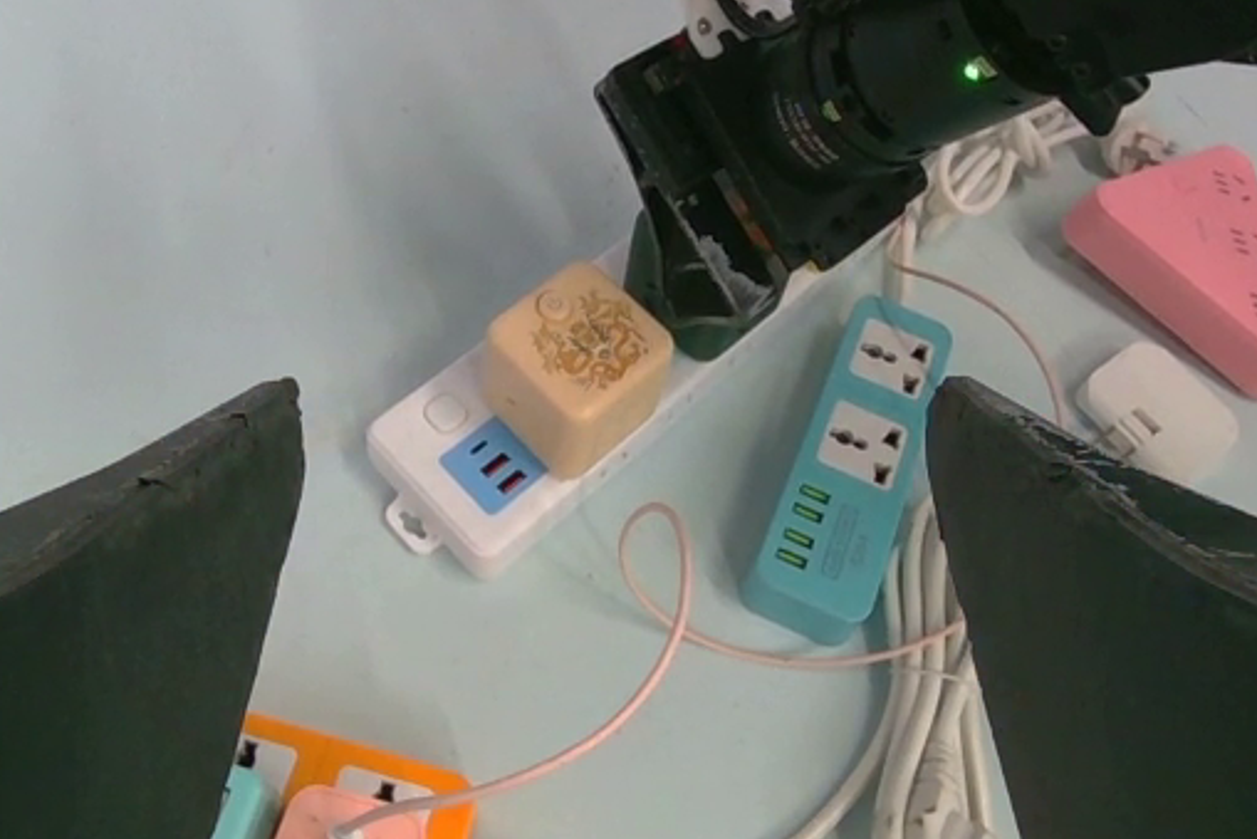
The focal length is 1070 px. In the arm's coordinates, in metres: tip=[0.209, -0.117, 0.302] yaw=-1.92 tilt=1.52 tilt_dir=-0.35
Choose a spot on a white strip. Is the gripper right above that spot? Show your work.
White strip: at (456, 473)
Spot straight below the gripper: (534, 820)
Gap right in the picture ≈ -0.037 m
Gap up in the picture ≈ 0.120 m
Picture right, in the arm's axes = (cos(yaw), sin(yaw)) = (cos(-1.92), sin(-1.92)) = (-0.342, -0.940)
Picture up, in the arm's axes = (-sin(yaw), cos(yaw)) = (0.940, -0.342)
Move = gap right × picture right + gap up × picture up = -0.037 × (-0.342, -0.940) + 0.120 × (0.940, -0.342) = (0.125, -0.006) m
Goal = tip + move = (0.209, -0.117) + (0.125, -0.006) = (0.334, -0.123) m
Length of the move = √(0.125² + (-0.006)²) = 0.125 m
Lined up (within 0.02 m)? 0.125 ≥ 0.02, so no
